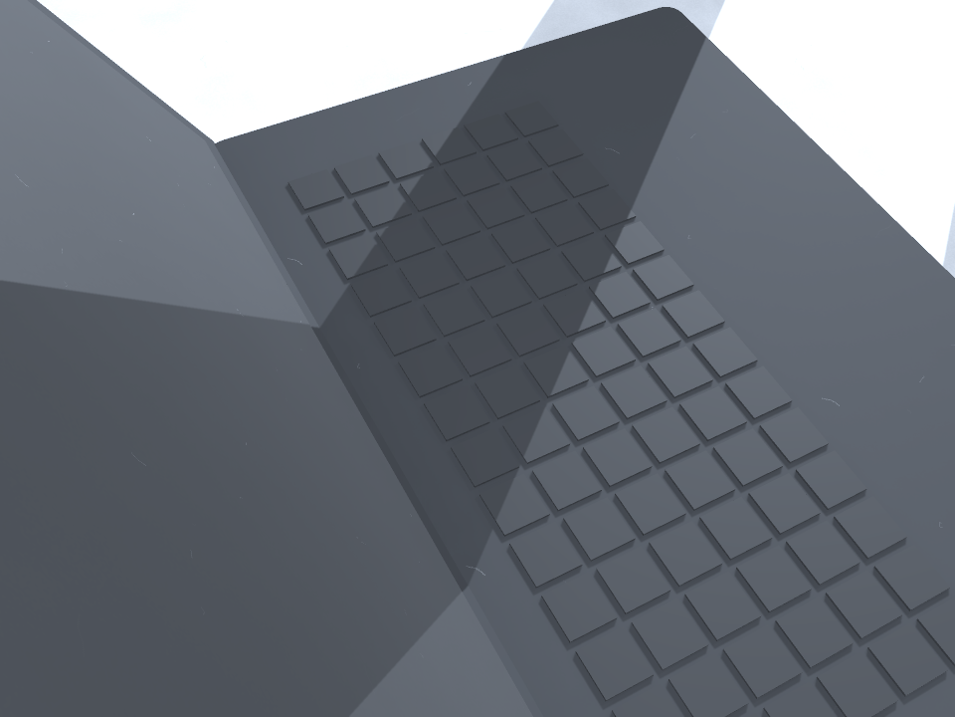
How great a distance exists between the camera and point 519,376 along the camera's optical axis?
0.366 m

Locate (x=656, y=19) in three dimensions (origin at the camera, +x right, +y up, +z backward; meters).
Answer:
(0.080, 0.152, -0.491)

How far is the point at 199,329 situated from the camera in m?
0.273

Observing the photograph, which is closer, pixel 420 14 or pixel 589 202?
pixel 589 202

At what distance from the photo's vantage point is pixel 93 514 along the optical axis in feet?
0.576

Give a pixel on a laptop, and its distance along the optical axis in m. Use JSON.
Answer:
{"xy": [465, 399], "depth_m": 0.359}

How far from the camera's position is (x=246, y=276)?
0.340 m

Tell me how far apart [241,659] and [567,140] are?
0.979 ft

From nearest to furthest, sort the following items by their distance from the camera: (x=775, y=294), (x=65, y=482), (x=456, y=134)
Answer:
(x=65, y=482)
(x=775, y=294)
(x=456, y=134)

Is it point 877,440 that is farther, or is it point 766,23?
point 766,23

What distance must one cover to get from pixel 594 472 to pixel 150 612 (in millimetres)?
196

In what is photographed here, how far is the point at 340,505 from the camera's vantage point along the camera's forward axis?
0.899 feet

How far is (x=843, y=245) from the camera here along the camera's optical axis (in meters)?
0.412

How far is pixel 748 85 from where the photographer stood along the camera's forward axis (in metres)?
0.467

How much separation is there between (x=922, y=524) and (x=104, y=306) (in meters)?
0.252

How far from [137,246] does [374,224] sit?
0.455 feet

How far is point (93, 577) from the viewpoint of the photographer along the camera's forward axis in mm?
164

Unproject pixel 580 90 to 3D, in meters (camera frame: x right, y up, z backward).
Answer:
(0.043, 0.113, -0.459)
